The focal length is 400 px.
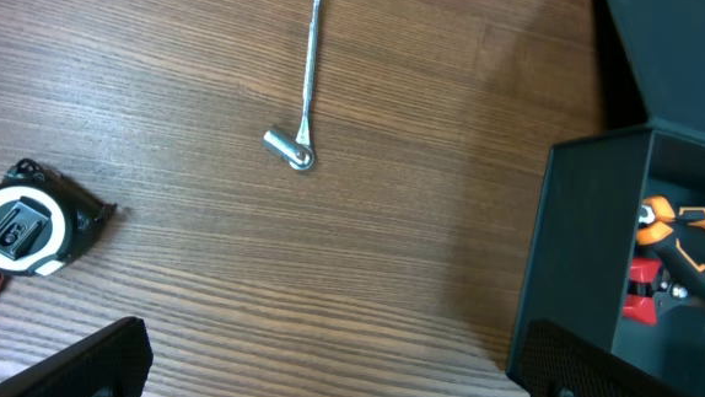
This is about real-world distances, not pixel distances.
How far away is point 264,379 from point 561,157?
266mm

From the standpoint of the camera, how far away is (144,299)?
0.250m

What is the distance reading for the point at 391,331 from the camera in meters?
0.285

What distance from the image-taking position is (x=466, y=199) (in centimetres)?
29.7

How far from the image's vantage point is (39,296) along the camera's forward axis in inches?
9.34

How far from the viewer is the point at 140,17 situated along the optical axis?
250 mm

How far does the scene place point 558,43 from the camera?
0.315 m

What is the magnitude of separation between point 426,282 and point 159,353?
0.187m

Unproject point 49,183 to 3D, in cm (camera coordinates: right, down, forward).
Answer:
(-17.1, -0.8, 21.7)

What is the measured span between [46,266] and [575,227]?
32.3cm

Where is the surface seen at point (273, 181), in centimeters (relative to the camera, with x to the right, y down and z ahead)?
(-5.4, -1.2, 26.8)

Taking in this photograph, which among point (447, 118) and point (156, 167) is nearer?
point (156, 167)

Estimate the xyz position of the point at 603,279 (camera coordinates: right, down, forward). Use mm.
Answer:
(149, 48, 240)

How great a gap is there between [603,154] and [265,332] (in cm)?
25.2

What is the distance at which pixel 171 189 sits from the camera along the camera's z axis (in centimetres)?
25.4

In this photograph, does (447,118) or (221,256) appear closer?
(221,256)

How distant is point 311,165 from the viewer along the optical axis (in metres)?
0.262

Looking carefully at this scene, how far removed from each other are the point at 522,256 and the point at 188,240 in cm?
24.2

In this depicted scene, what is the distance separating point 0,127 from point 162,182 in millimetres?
99

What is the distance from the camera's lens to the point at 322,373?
275mm

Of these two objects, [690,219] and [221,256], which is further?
[690,219]
